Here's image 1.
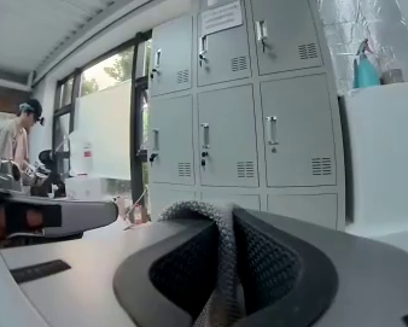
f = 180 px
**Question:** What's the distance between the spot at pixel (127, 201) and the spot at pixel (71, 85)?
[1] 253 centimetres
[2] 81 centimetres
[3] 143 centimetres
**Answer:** 1

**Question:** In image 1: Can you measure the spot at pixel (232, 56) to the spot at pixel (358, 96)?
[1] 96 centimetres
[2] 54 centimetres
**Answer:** 2

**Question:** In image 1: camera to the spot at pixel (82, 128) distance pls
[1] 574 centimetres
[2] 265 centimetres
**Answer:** 2

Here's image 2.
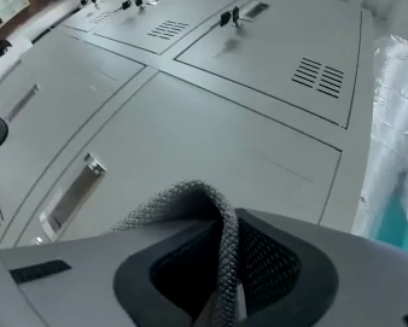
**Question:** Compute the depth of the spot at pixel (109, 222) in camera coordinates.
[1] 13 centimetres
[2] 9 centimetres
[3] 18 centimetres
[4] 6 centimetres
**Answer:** 3

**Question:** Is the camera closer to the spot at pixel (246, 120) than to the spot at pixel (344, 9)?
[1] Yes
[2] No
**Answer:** 1

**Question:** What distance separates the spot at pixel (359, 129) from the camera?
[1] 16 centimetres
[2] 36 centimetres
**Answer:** 1

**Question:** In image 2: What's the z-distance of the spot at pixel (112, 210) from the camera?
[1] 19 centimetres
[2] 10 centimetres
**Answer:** 1

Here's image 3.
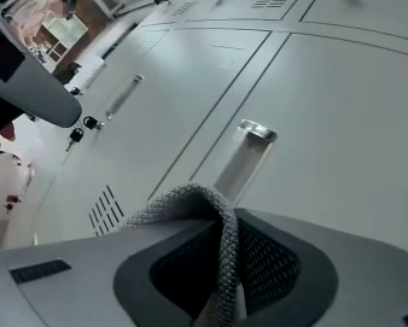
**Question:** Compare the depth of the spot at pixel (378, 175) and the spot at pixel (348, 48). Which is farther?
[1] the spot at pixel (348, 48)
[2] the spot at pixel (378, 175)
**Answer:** 1

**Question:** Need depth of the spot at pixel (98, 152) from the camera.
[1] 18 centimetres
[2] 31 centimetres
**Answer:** 2

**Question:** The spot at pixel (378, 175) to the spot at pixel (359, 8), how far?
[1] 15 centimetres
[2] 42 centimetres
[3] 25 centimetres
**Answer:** 3

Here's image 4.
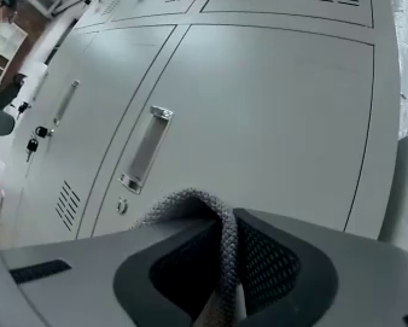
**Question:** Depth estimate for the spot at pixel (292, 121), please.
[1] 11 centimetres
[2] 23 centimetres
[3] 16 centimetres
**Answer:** 3

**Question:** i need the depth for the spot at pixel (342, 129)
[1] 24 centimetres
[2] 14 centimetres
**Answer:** 2

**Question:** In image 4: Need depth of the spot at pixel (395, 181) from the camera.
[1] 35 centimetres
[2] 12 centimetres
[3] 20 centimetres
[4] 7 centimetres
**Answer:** 2

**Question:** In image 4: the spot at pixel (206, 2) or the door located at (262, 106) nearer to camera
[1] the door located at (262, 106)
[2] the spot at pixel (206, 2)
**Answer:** 1

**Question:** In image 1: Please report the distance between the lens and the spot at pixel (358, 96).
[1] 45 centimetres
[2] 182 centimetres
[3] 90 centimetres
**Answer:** 1

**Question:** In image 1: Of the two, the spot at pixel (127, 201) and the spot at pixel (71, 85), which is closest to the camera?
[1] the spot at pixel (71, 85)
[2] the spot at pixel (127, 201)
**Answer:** 2

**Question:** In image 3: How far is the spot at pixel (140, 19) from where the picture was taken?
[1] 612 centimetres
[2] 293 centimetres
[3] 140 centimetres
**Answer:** 2

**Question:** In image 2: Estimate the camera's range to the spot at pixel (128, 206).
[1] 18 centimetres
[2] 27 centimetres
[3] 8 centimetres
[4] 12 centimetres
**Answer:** 1

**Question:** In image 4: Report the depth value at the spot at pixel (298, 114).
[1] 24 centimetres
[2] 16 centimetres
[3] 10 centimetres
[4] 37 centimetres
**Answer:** 2

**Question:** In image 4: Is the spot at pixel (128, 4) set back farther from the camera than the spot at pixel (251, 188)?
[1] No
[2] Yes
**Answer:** 2

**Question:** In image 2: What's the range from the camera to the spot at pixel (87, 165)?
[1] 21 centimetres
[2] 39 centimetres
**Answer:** 1

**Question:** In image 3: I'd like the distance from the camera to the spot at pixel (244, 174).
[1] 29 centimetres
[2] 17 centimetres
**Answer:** 2

